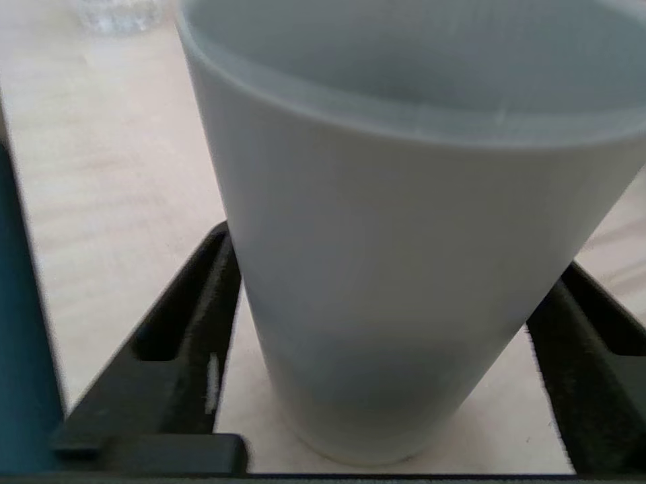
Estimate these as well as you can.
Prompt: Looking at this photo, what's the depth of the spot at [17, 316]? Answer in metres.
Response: 0.500 meters

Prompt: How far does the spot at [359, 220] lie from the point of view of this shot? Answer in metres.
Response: 0.054 meters

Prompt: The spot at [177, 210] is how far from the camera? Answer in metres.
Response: 0.197 meters

